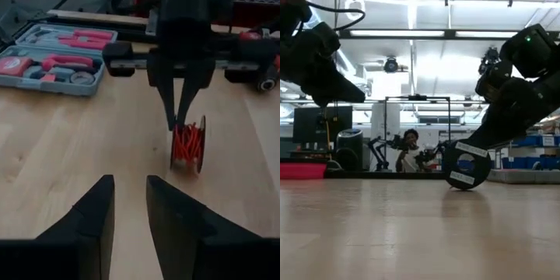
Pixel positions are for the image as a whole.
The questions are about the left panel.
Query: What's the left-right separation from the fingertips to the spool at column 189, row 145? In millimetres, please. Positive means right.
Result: 80
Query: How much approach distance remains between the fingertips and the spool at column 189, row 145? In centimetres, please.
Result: 16.3
